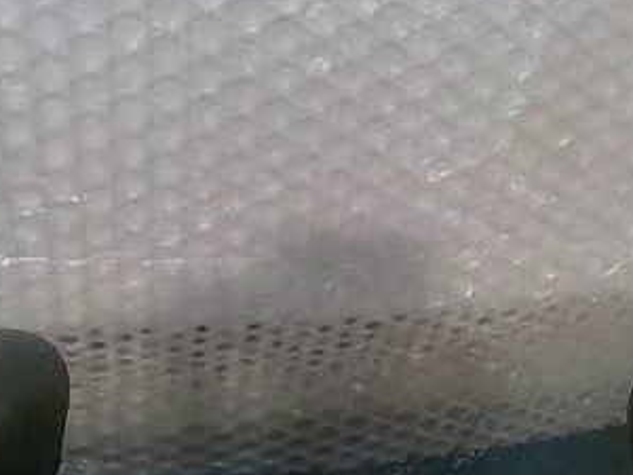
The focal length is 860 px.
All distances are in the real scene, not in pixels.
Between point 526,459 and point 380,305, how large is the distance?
0.11 meters

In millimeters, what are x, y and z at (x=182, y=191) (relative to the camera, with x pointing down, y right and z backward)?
(-11, -33, -212)

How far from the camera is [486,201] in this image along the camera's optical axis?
232 mm

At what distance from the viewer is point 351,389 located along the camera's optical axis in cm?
26.4

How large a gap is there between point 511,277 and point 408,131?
0.200ft

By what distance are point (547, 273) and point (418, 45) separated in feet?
0.28

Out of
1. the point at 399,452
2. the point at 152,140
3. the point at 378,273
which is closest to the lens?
the point at 152,140

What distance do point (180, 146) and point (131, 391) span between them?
8.2cm

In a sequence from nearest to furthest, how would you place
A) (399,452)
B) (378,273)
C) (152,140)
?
1. (152,140)
2. (378,273)
3. (399,452)

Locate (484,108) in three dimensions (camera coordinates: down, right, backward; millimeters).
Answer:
(-31, 41, -216)

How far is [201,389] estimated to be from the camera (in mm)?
253

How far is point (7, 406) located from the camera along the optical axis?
7.8 centimetres

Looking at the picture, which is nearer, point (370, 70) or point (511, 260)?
point (370, 70)

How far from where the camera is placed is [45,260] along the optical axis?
0.712ft

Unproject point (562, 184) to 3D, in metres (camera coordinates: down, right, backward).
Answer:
(-0.014, 0.066, -0.235)

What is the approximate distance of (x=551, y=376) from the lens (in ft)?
0.93

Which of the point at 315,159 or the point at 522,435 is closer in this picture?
the point at 315,159

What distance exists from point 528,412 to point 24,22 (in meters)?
0.20

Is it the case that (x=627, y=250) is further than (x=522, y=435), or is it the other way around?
(x=522, y=435)

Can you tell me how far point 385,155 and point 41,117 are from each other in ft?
0.27

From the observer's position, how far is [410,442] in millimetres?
288

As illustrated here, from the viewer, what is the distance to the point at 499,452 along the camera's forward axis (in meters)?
0.30

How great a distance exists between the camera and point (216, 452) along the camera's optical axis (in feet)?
0.89
